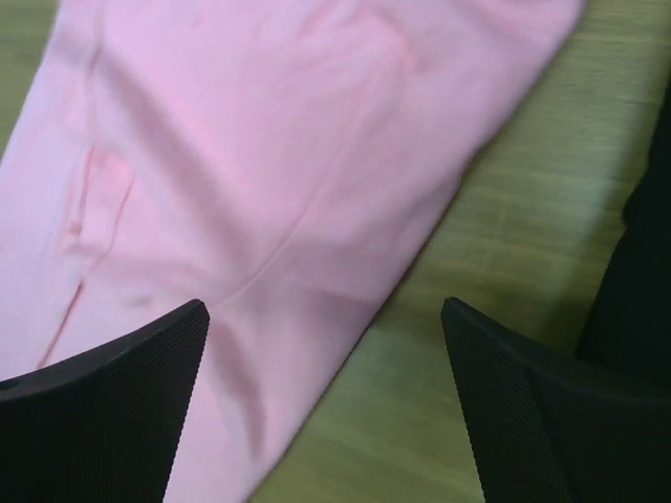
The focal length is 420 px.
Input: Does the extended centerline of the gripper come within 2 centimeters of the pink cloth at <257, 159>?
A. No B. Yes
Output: A.
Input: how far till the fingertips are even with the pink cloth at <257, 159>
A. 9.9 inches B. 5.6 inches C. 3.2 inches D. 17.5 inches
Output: C.
